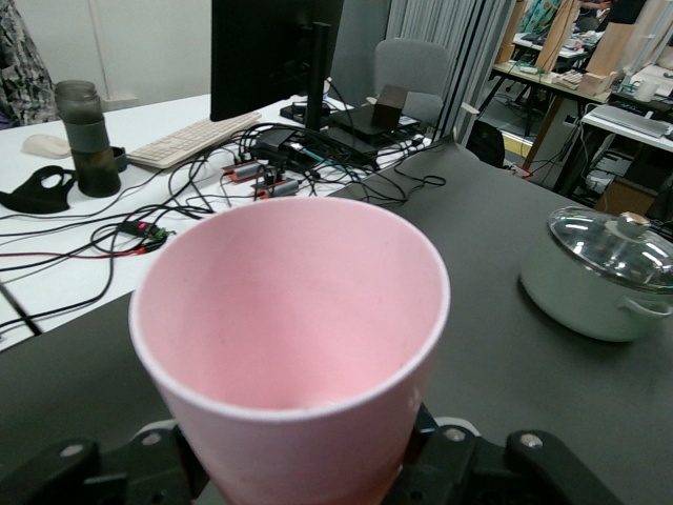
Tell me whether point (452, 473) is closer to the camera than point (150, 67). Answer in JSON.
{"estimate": true}
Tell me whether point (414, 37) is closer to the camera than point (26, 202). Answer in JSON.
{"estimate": false}
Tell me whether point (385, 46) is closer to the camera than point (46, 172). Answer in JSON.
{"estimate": false}
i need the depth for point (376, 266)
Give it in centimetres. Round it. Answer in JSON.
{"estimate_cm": 13}
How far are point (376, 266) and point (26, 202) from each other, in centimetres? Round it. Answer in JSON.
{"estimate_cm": 89}
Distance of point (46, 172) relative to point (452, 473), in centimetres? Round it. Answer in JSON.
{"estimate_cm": 104}
